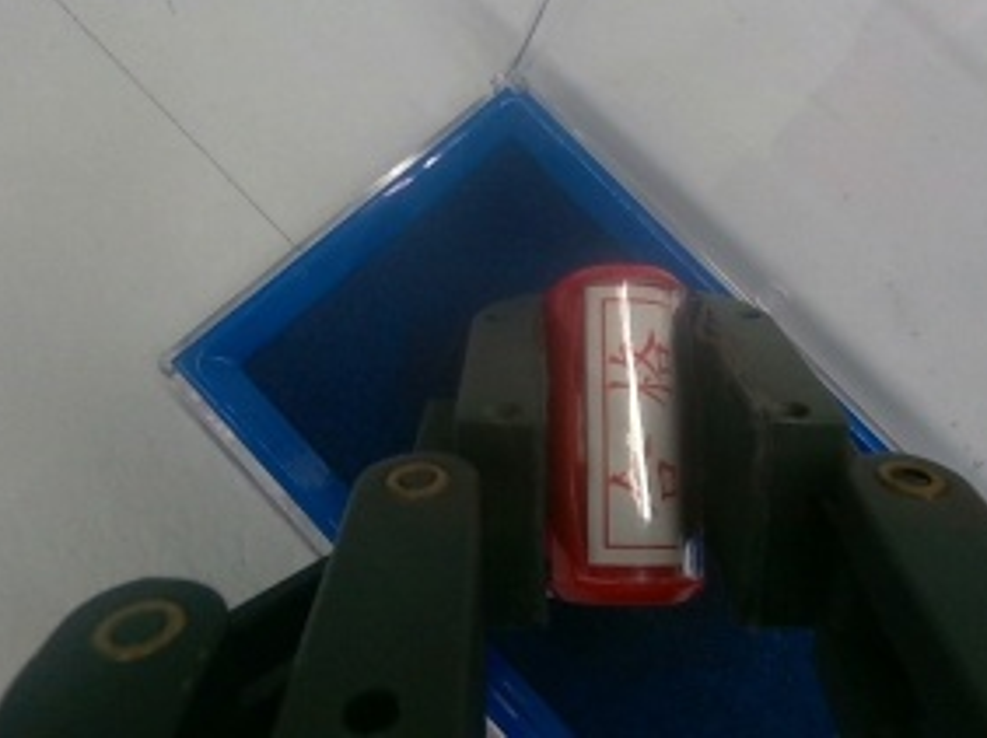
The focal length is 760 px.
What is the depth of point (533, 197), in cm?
14.7
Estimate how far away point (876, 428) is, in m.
0.16
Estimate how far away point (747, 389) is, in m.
0.08
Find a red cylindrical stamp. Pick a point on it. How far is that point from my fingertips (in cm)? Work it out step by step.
Where the fingertips would meet: pixel (608, 361), depth ≈ 11.2 cm
Red cylindrical stamp: pixel (624, 554), depth ≈ 8.4 cm
Forward = object depth - fingertip depth = 8.4 - 11.2 = -2.8 cm
Right of the fingertips ≈ 0.0 cm
Down from the fingertips ≈ 2.0 cm
Total distance = sqrt(forward^2 + right^2 + down^2) = sqrt((-2.8)^2 + 0.0^2 + 2.0^2) = 3.4 cm
